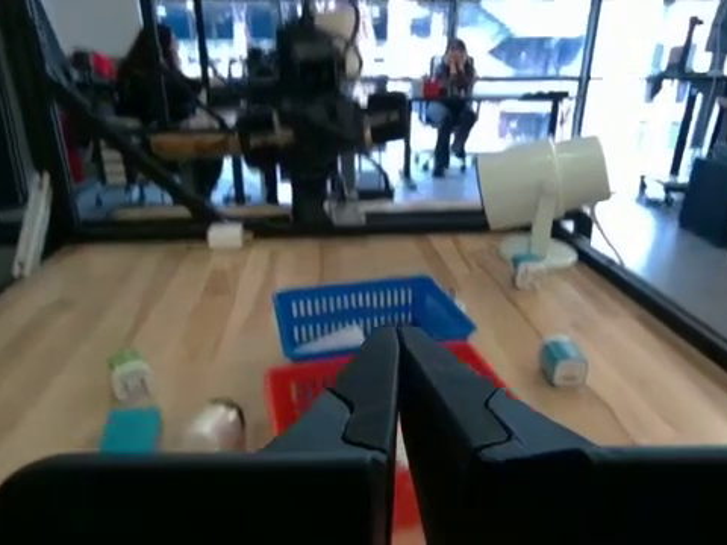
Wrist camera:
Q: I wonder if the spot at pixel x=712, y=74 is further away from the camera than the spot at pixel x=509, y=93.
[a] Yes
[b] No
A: b
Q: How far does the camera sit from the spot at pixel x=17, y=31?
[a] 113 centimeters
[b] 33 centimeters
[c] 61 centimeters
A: c
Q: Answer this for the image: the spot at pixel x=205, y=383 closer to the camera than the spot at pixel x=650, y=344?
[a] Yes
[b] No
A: a
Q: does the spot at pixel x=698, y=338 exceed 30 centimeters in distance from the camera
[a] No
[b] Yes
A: b
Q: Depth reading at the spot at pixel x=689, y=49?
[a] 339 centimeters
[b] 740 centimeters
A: a
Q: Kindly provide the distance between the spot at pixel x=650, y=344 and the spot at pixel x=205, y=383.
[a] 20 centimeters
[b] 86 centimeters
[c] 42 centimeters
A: c
